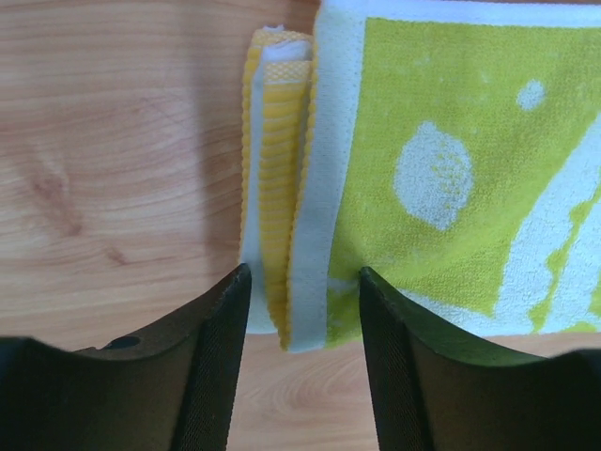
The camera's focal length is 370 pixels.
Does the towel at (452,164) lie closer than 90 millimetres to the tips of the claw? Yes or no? yes
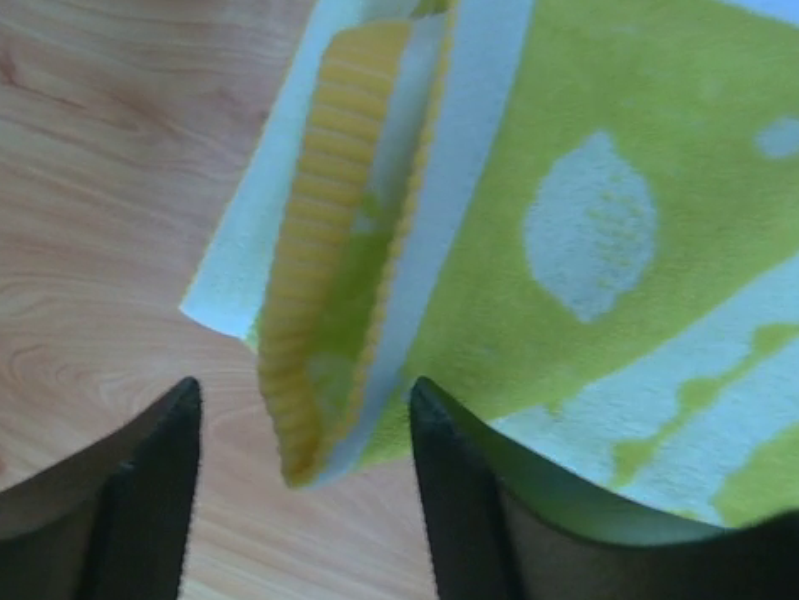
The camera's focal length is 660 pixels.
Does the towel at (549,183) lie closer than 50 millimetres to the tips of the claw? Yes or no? no
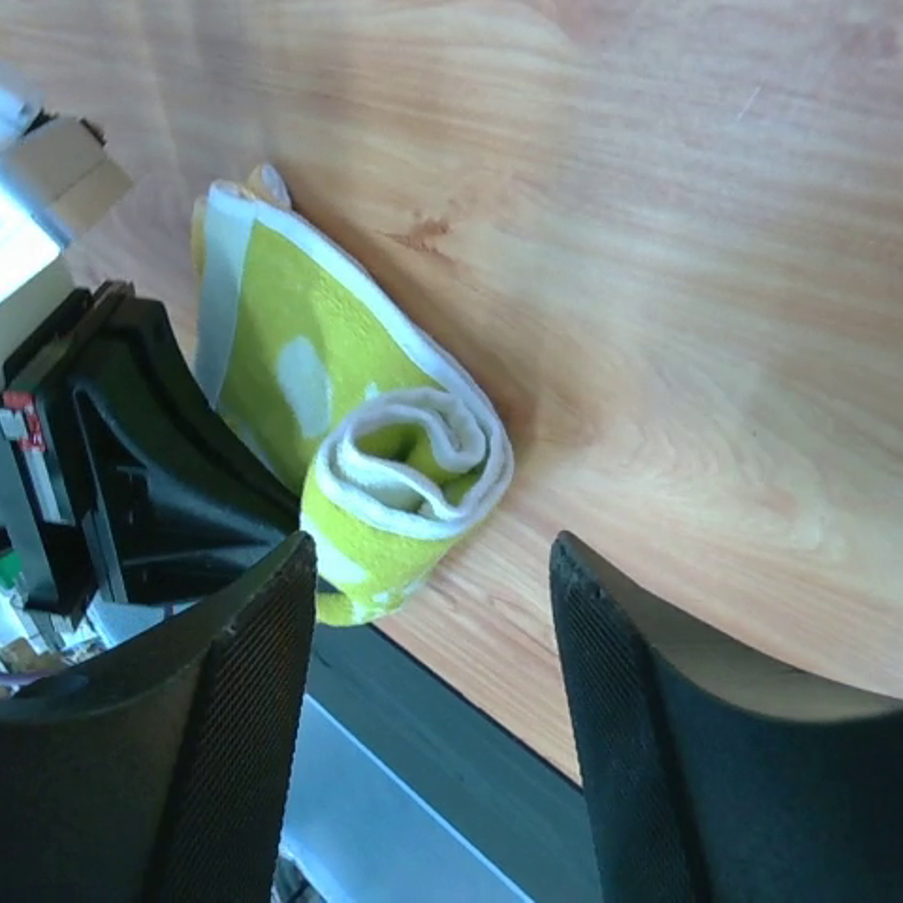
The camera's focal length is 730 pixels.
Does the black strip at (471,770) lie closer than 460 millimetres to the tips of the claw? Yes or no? yes
